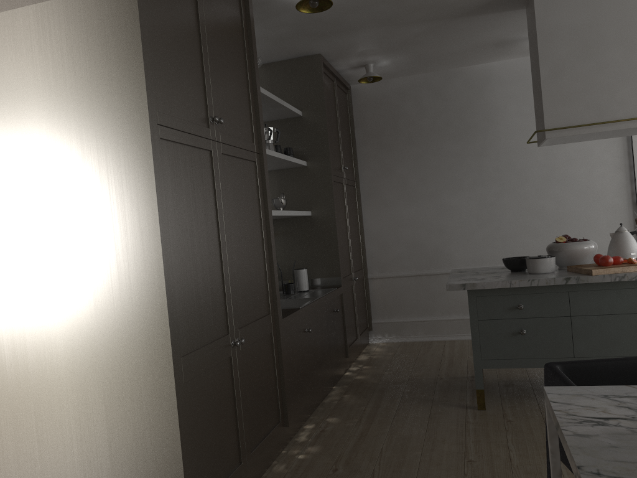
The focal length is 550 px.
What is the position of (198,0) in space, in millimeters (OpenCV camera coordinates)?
(-486, -965, 2237)

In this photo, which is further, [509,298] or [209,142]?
[509,298]

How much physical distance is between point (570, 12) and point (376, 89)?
2.10 m

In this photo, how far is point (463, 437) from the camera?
271 centimetres

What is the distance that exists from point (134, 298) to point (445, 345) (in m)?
3.41

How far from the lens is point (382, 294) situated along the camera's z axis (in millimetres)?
5070

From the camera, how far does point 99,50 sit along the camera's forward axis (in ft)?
5.93

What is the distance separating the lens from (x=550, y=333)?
9.69ft

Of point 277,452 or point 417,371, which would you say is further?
point 417,371

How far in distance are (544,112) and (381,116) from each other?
79.4 inches

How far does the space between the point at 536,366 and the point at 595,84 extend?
1605 millimetres

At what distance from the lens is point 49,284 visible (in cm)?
190

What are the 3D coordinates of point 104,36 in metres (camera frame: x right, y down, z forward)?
(-0.70, -0.66, 1.80)

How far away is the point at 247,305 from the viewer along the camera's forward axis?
8.10 ft

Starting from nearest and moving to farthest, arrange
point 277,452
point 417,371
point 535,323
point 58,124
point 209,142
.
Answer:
point 58,124
point 209,142
point 277,452
point 535,323
point 417,371

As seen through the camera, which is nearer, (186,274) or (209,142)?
(186,274)

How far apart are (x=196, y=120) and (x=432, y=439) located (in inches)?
73.9

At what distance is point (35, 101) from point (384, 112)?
11.6 ft

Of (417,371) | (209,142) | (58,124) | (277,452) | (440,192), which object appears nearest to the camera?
(58,124)

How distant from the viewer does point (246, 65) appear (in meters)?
2.70

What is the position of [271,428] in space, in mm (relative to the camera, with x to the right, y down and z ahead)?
(-223, 899, 2618)

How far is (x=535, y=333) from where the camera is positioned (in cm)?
297

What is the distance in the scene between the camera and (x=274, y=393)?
2.70 m
